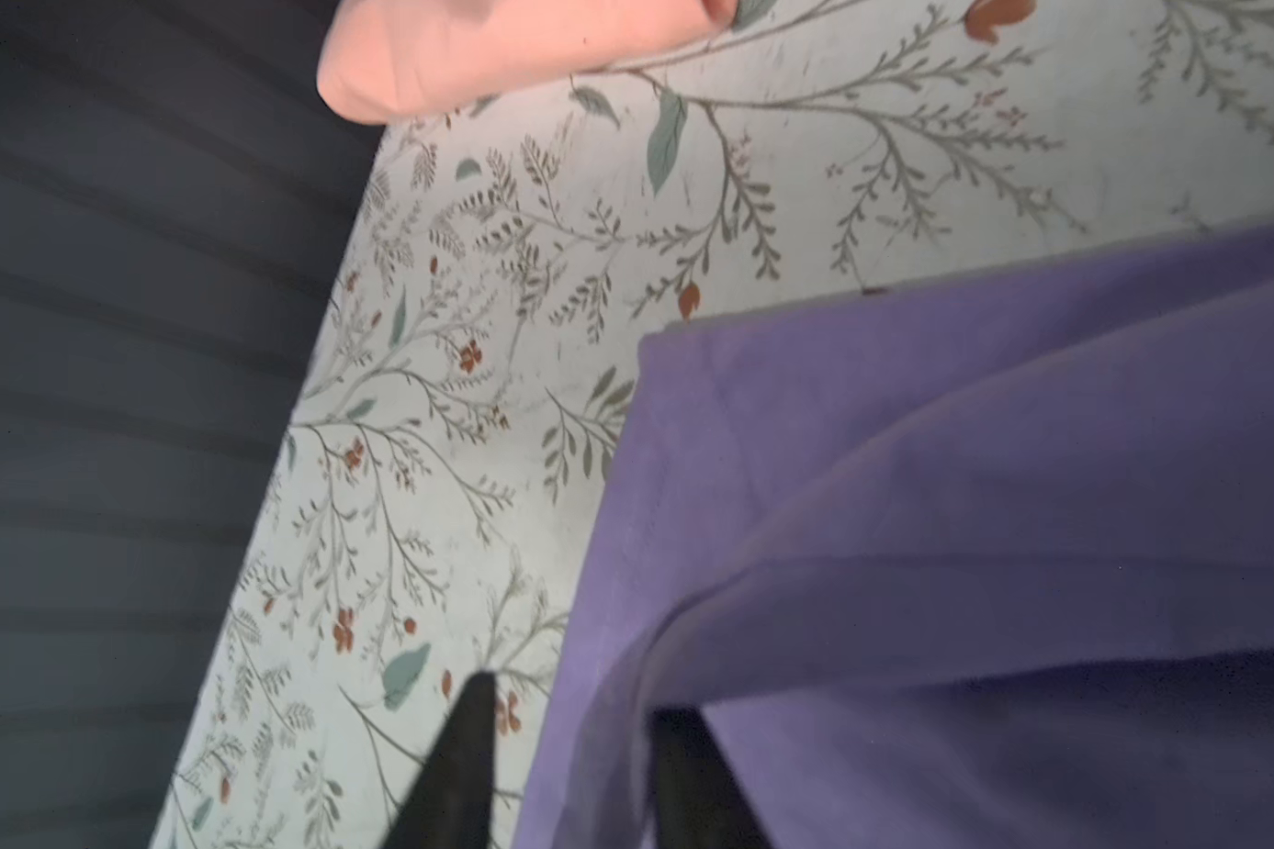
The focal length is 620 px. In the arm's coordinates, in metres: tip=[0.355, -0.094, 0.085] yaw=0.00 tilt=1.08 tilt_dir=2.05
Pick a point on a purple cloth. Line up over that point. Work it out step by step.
Purple cloth: at (919, 700)
Spot straight below the gripper: (749, 696)
Error right in the picture ≈ 0.035 m
Error up in the picture ≈ 0.000 m
Picture right, in the arm's axes = (cos(yaw), sin(yaw)) = (cos(0.00), sin(0.00)) = (1.000, 0.000)
Picture up, in the arm's axes = (-sin(yaw), cos(yaw)) = (0.000, 1.000)
Move = error right · picture right + error up · picture up = 0.035 · (1.000, 0.000) + 0.000 · (0.000, 1.000) = (0.035, 0.000) m
Target = tip + move = (0.355, -0.094) + (0.035, 0.000) = (0.390, -0.094) m
Length of the move = √(0.035² + 0.000²) = 0.035 m
Lined up before moving (within 0.02 m)? 0.035 ≥ 0.02, so no
